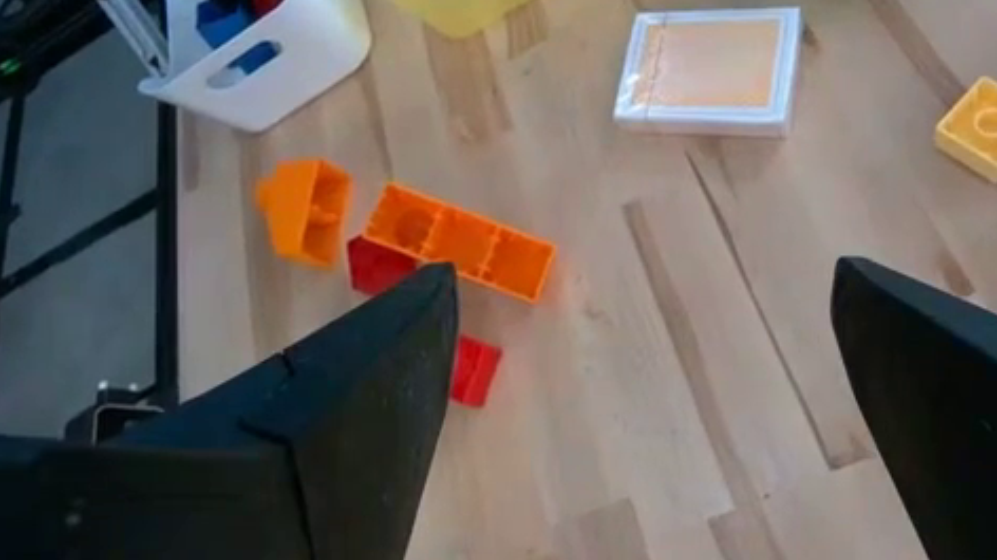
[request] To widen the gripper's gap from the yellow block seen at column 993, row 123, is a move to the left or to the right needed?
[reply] left
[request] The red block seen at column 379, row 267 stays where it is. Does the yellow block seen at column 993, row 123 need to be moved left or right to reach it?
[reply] left
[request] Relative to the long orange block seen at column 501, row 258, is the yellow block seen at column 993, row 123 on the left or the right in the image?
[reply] right
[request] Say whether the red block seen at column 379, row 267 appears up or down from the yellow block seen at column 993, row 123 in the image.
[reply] down
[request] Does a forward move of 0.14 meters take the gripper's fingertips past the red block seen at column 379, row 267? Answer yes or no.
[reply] no
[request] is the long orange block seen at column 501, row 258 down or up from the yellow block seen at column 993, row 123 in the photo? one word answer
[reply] down
